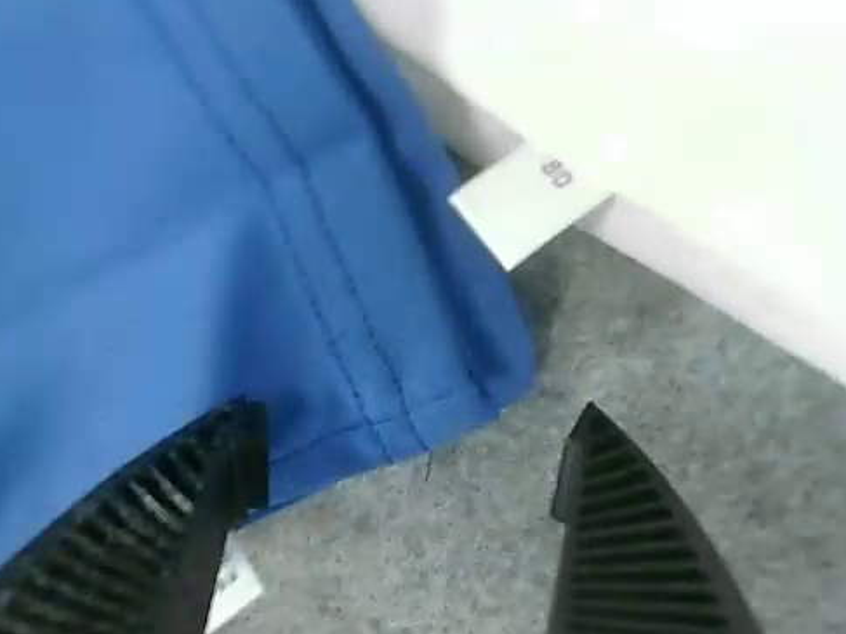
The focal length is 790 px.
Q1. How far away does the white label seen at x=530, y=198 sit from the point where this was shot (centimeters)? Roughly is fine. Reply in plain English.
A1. Roughly 12cm.

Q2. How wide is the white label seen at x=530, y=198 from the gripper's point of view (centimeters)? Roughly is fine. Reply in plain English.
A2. It's about 2cm across.

